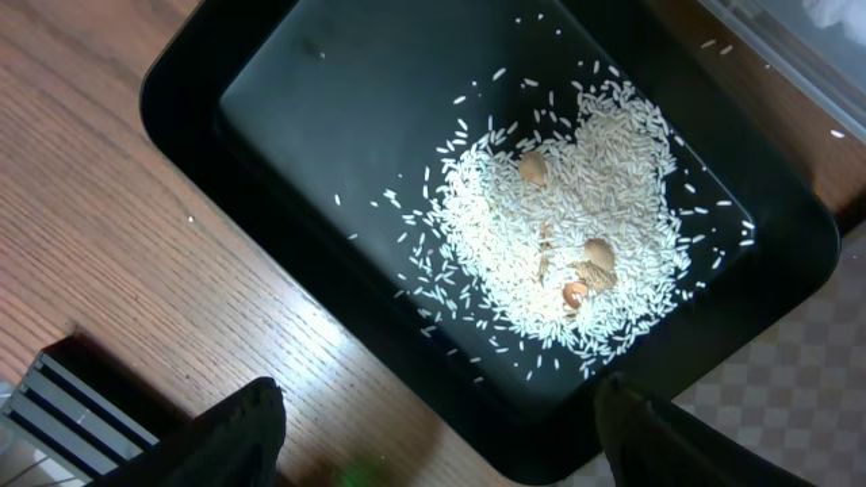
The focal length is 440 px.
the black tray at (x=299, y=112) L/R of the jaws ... Left.
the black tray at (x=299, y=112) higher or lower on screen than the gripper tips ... Higher.
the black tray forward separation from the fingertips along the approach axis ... 6.4 inches.
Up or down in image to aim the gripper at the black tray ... Up.
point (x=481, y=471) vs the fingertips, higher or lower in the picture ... Lower.
